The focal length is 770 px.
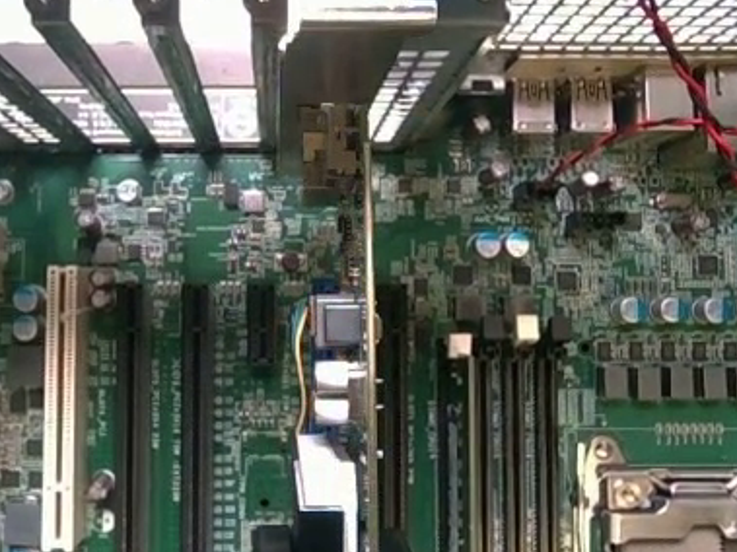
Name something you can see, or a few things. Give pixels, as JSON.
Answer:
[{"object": "gpu", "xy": [319, 510]}]

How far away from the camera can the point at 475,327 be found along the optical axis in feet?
0.819

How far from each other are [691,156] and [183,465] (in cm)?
18.5

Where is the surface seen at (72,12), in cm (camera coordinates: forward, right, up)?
(13.6, -5.5, 4.9)

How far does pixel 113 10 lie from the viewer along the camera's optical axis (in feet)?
0.452

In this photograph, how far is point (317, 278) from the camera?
0.246 m

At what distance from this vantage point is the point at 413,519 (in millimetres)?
246

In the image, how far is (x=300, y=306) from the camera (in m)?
0.245

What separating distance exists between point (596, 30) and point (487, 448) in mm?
128

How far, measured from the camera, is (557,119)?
0.250m

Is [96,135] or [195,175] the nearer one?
[96,135]

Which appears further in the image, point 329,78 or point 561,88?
point 561,88

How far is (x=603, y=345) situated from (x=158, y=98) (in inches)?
6.25

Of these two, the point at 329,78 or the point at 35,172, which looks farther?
the point at 35,172

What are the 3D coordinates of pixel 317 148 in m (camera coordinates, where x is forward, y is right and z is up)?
(0.208, -0.014, 0.035)

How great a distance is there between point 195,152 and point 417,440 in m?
0.117

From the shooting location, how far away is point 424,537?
246mm

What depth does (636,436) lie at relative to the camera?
0.839 feet
